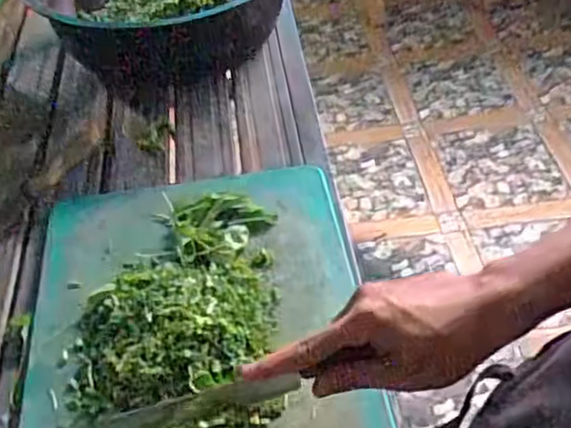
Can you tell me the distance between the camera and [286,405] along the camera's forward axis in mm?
542

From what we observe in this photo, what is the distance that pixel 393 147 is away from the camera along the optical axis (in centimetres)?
218.6

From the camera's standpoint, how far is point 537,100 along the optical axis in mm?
2472

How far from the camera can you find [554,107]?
94.28 inches

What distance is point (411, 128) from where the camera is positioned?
225.1cm

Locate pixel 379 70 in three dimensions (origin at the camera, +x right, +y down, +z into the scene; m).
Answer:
(0.357, -0.551, 2.536)

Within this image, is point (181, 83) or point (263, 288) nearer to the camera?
point (263, 288)

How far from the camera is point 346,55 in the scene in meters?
2.623

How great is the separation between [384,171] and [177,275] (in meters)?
1.554

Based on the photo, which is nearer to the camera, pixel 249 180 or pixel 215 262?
pixel 215 262

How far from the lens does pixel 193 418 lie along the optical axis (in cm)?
52.5

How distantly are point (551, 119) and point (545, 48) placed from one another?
0.533 m

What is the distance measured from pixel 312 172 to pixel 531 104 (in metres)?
1.970

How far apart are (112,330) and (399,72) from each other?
2.136m

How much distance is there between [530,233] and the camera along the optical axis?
6.465ft

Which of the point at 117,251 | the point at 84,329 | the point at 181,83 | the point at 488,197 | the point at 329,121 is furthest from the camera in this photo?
the point at 329,121

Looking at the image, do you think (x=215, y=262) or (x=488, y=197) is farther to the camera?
(x=488, y=197)

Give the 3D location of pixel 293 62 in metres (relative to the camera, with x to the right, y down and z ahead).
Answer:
(0.011, -0.206, 0.894)

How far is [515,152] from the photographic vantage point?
2210 mm

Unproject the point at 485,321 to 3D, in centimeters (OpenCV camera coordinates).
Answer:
(12.8, 6.8, 44.1)

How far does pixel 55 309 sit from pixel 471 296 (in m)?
0.376

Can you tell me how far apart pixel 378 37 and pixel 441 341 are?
7.979 feet

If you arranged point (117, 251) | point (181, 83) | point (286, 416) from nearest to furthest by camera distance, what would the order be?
1. point (286, 416)
2. point (117, 251)
3. point (181, 83)
